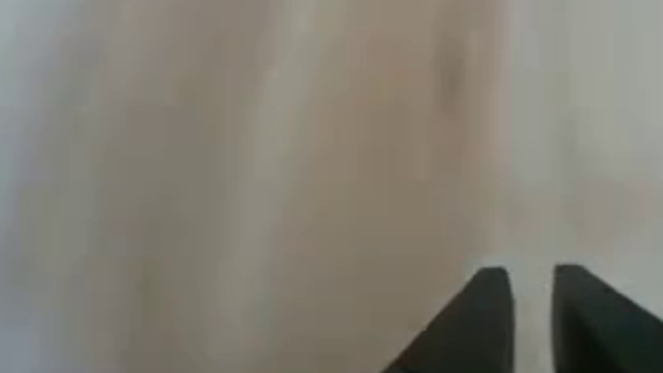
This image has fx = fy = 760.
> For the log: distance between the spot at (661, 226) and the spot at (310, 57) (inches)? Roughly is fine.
3in
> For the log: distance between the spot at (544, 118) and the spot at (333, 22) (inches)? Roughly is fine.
2in
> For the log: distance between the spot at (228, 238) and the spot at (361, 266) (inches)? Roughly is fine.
1in
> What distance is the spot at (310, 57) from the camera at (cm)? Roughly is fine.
15cm
